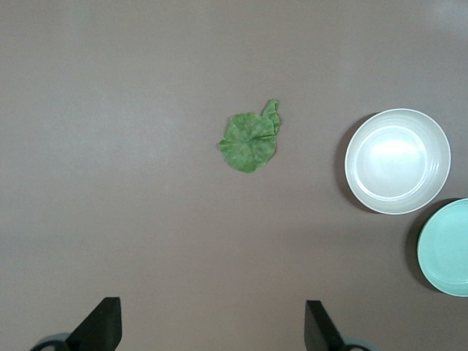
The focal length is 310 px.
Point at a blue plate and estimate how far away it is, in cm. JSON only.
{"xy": [453, 238], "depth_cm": 61.3}
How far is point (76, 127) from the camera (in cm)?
60.5
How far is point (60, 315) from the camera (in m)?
0.654
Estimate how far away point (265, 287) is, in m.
0.642
